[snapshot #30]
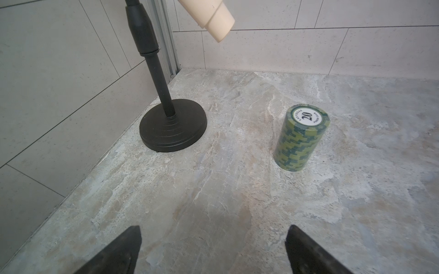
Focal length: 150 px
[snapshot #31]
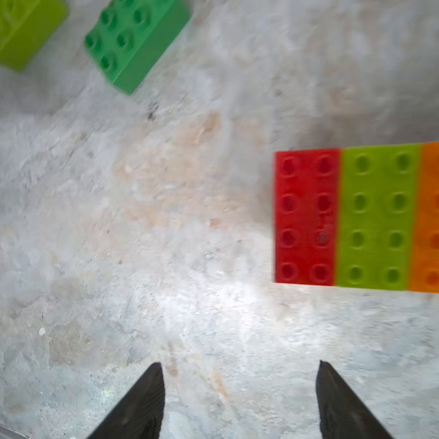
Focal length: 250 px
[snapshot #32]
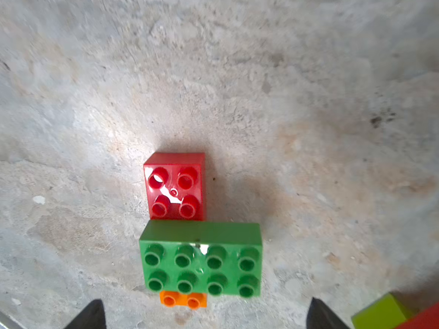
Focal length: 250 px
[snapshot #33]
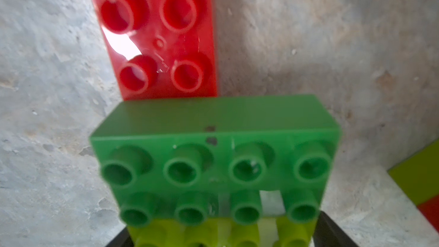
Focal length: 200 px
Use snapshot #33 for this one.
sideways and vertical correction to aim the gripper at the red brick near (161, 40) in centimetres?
left by 2.1, up by 7.7
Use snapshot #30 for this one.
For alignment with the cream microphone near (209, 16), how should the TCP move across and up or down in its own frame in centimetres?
left by 0.4, up by 12.3
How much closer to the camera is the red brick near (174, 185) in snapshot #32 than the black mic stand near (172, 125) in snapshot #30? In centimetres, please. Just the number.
10.7
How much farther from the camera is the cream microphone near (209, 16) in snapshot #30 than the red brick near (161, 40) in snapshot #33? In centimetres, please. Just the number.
8.4
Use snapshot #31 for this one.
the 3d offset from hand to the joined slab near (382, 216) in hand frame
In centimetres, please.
right by 6.7, up by 4.2, forward by 4.4
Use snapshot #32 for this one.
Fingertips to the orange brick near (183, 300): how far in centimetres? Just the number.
5.9
